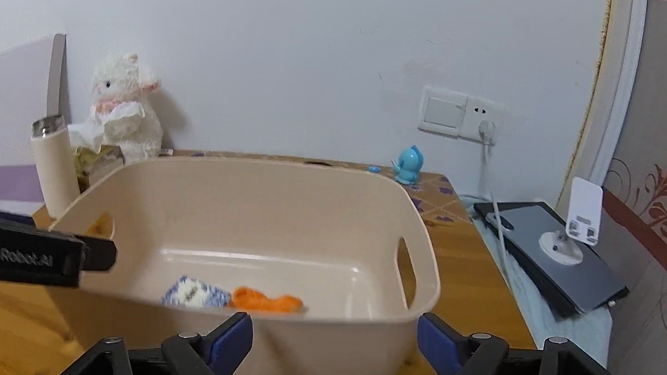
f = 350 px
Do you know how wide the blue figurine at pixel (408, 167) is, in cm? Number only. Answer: 5.6
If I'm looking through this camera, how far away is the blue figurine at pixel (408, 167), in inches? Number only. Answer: 24.0
